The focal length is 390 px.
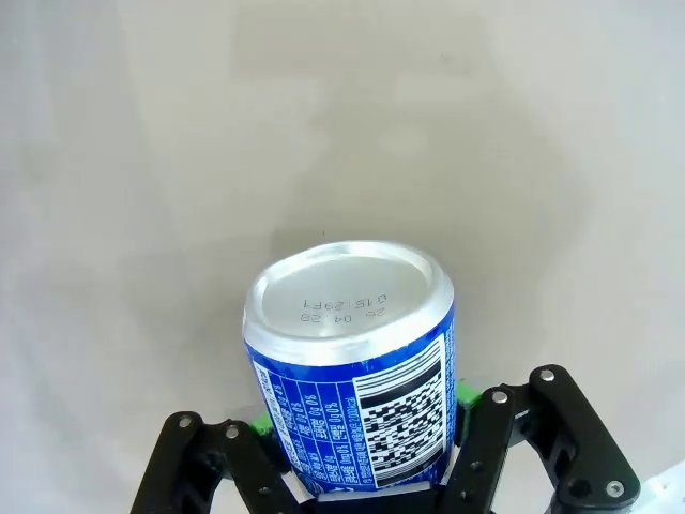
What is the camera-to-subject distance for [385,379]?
0.083 meters

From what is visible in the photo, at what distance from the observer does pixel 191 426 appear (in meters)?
0.102

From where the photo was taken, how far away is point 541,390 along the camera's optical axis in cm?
10.1

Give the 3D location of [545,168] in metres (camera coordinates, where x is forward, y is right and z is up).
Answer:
(0.123, 0.072, 0.034)

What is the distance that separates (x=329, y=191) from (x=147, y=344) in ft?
0.326

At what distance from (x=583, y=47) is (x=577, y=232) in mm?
72

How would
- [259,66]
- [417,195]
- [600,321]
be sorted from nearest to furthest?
1. [259,66]
2. [417,195]
3. [600,321]

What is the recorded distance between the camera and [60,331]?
0.466ft

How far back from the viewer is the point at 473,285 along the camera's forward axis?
14.2 cm

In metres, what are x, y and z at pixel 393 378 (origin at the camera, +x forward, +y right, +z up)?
(0.084, 0.011, -0.026)

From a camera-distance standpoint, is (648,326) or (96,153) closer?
(96,153)

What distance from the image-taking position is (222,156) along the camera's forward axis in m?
0.117

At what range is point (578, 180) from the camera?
12.5 centimetres

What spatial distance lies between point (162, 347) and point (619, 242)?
0.200 meters

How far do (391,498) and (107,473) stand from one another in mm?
202

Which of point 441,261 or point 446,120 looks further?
point 441,261

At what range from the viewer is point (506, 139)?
0.389ft

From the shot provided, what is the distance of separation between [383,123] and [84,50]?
0.351 feet

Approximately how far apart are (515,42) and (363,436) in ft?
0.417

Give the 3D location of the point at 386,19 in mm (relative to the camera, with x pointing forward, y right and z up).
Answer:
(101, 13, 74)

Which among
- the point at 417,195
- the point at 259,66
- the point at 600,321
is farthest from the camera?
the point at 600,321

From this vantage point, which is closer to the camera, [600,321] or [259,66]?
[259,66]

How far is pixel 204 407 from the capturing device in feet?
0.531
